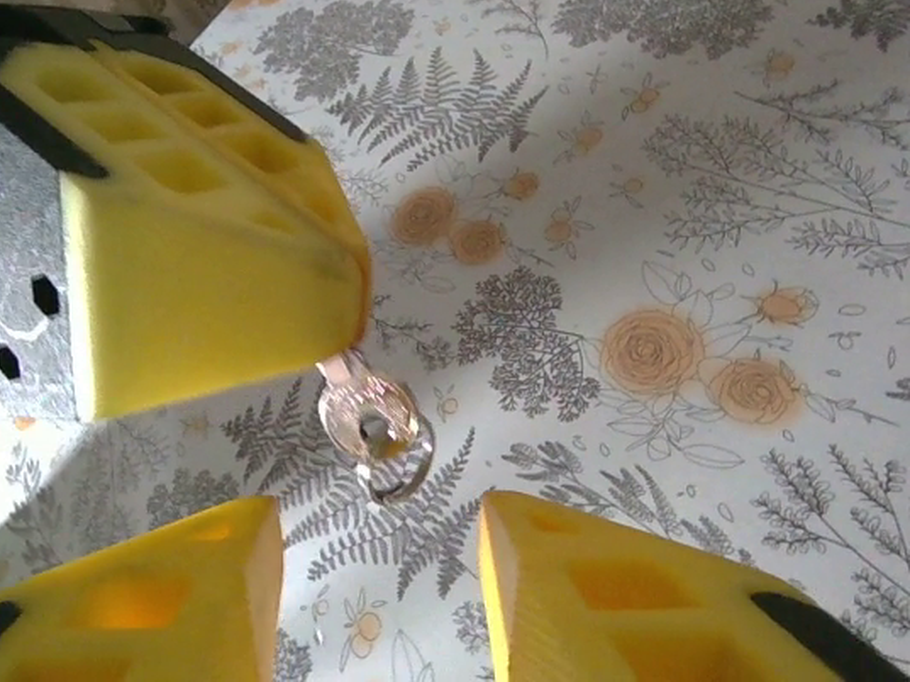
**Question:** Please report the left/right offset of the key from the gripper.
**Answer:** To be in line with the key, the fingertips should slide 0.001m left.

**Question:** Quick one: lateral offset from the jaws to the fern-print table cover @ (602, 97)?
**Answer:** I need to move sideways to line up with the fern-print table cover, and the move is 0.128m right.

**Question:** Teleop check — nudging the hand 0.4m forward, would it still be short of the fern-print table cover?
**Answer:** No

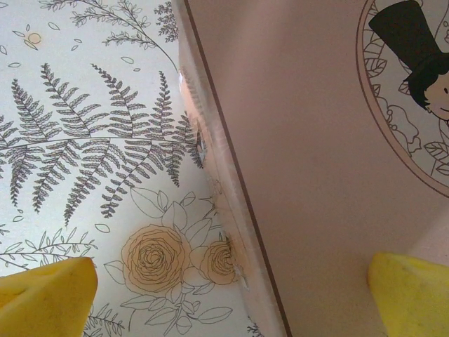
**Question:** Please report the left/right offset of the fern-print table cover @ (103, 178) from the gripper.
**Answer:** To be in line with the fern-print table cover, the fingertips should slide 0.077m left.

**Question:** Teleop check — nudging the hand 0.04m forward, would it still be short of the fern-print table cover?
**Answer:** Yes

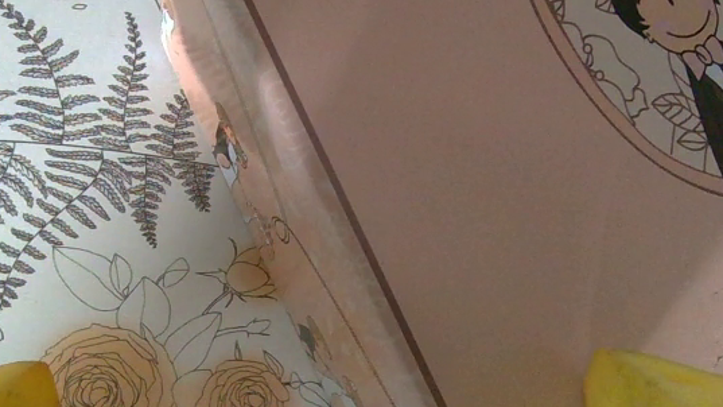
**Question:** Please report the left/right offset of the fern-print table cover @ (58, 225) from the gripper.
**Answer:** To be in line with the fern-print table cover, the fingertips should slide 0.077m left.

**Question:** Teleop check — nudging the hand 0.04m forward, would it still be short of the fern-print table cover?
**Answer:** Yes

